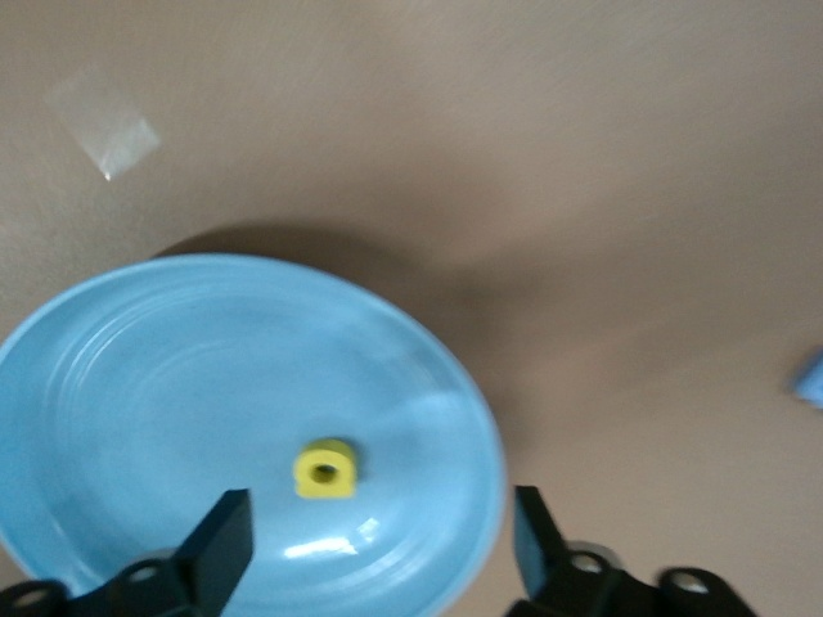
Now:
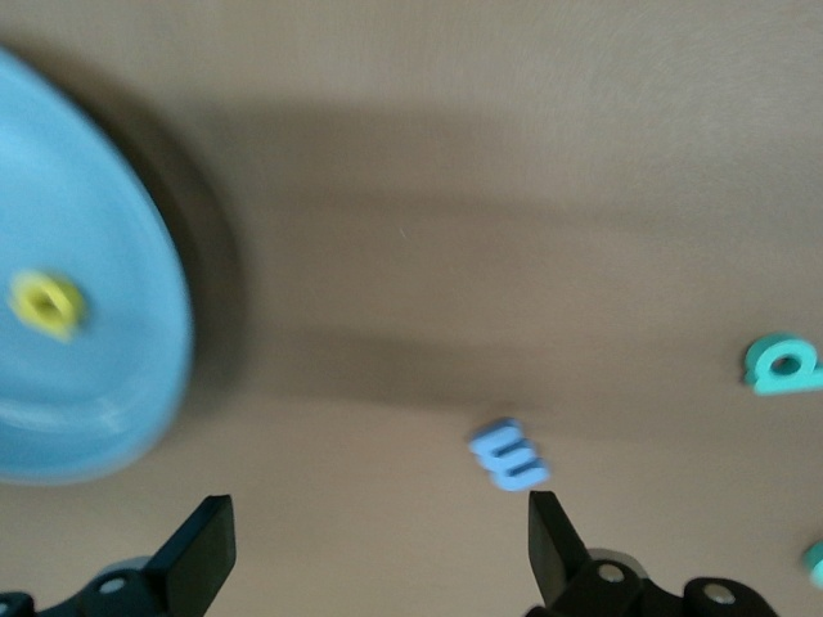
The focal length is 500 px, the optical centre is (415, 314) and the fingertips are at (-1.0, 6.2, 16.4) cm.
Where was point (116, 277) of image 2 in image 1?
[380, 412]
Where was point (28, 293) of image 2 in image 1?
[310, 471]
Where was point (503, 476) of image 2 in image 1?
out of view
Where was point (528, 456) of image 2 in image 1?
out of view
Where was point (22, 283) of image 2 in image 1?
[301, 464]
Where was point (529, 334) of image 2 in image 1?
out of view
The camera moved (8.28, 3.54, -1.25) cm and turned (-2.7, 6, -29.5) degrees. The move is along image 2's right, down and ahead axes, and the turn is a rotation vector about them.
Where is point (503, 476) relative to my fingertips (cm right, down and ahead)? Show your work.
Match in image 1: out of view, so can't triangulate
Depth ≈ 24.1 cm
Right of the camera = (x - centre x) · depth / focal length = (503 - 415) · 24.1 / 500 = 4.2 cm
Down from the camera = (y - centre y) · depth / focal length = (476 - 314) · 24.1 / 500 = 7.8 cm
Offset = (right, down, depth) - fingertips = (4.2, 7.8, 24.1) - (-1.0, 6.2, 16.4) = (5.2, 1.6, 7.7) cm
Between the fingers? no
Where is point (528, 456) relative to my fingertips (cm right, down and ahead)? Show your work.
Match in image 1: out of view, so can't triangulate
Depth ≈ 23.7 cm
Right of the camera = (x - centre x) · depth / focal length = (528 - 415) · 23.7 / 500 = 5.4 cm
Down from the camera = (y - centre y) · depth / focal length = (456 - 314) · 23.7 / 500 = 6.7 cm
Offset = (right, down, depth) - fingertips = (5.4, 6.7, 23.7) - (-1.0, 6.2, 16.4) = (6.4, 0.5, 7.3) cm
Between the fingers? no
